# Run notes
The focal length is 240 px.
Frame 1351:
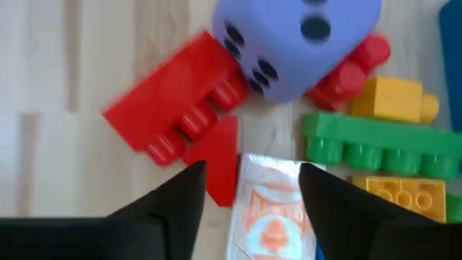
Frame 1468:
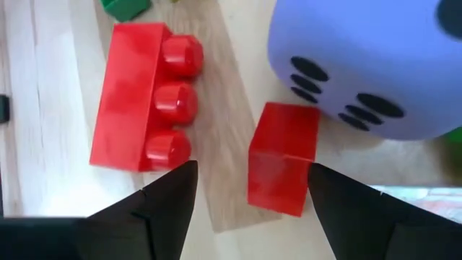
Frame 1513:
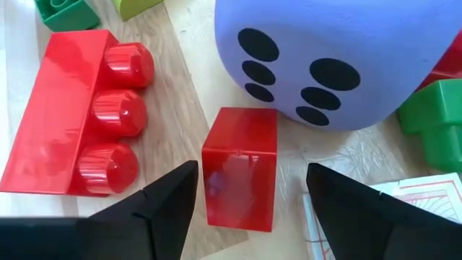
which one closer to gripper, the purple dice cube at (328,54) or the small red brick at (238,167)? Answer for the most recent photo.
Between the purple dice cube at (328,54) and the small red brick at (238,167), my fingertips are closest to the small red brick.
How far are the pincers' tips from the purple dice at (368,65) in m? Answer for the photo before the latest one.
The distance separating the purple dice at (368,65) from the fingertips is 0.06 m.
